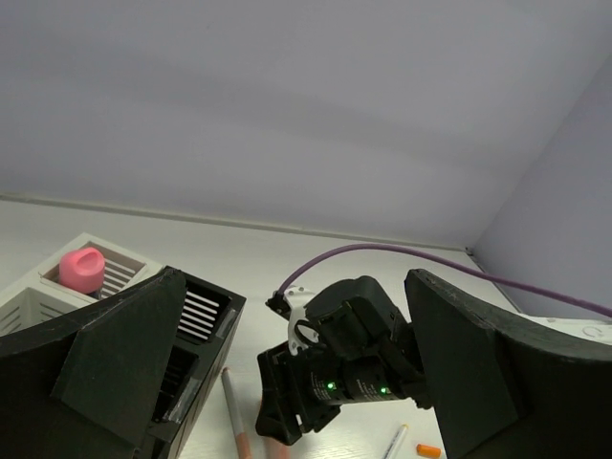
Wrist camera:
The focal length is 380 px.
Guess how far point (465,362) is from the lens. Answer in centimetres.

10 cm.

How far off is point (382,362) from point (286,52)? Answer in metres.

0.55 m.

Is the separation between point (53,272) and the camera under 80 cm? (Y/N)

Y.

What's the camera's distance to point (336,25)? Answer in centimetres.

65 cm.

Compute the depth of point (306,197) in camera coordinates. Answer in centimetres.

85 cm.

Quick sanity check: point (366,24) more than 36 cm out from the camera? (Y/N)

Y.

